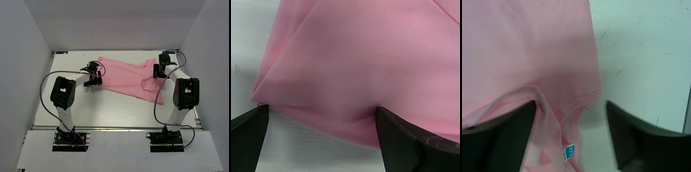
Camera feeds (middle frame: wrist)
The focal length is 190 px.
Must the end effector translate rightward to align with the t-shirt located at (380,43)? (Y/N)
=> Y.
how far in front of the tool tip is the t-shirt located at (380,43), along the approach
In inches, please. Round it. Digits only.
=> 1
